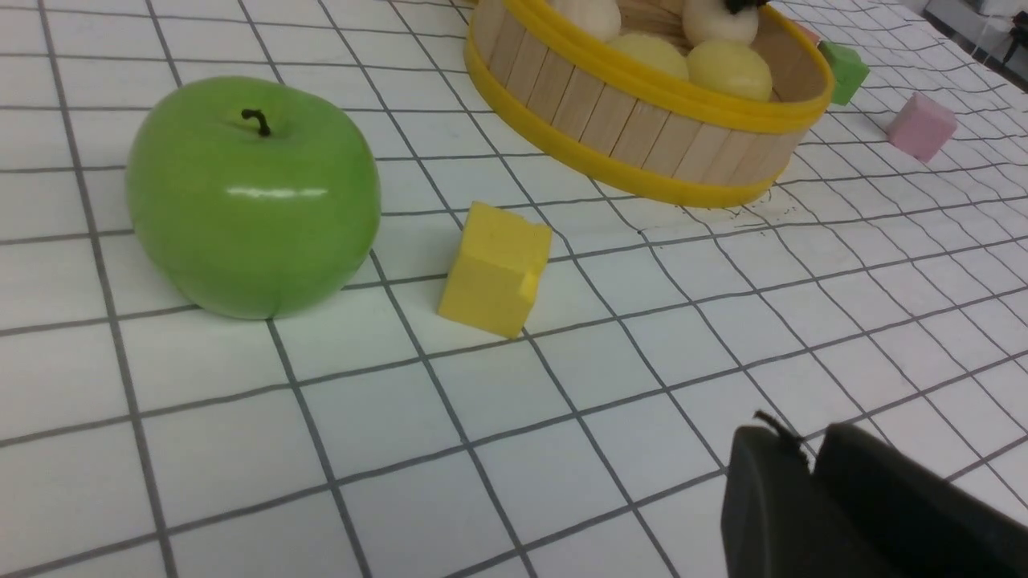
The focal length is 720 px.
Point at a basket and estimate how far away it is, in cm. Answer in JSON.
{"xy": [679, 143], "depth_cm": 36.8}
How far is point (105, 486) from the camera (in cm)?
19.9
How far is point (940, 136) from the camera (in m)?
0.550
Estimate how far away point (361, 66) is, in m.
0.389
